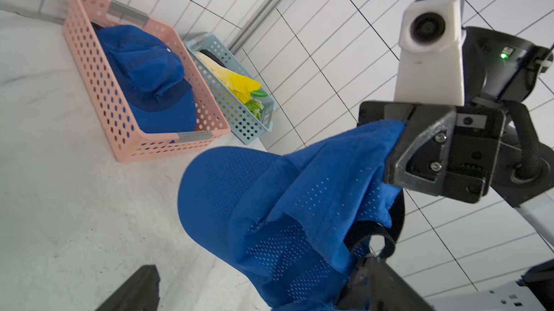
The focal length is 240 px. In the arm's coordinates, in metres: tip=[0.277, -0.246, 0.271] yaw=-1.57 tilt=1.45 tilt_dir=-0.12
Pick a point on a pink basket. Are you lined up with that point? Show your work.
Pink basket: pixel (135, 145)
Going straight down, the gripper lands: below the picture
Error right in the picture ≈ -0.039 m
Error up in the picture ≈ 0.223 m
Picture right, in the arm's axes = (cos(yaw), sin(yaw)) = (cos(-1.57), sin(-1.57)) = (0.001, -1.000)
Picture up, in the arm's axes = (-sin(yaw), cos(yaw)) = (1.000, 0.001)
Move = error right × picture right + error up × picture up = -0.039 × (0.001, -1.000) + 0.223 × (1.000, 0.001) = (0.223, 0.039) m
New position = tip + move = (0.277, -0.246) + (0.223, 0.039) = (0.500, -0.207) m
Length of the move = √(0.223² + 0.039²) = 0.226 m
Lined up (within 0.02 m)? 0.226 ≥ 0.02, so no
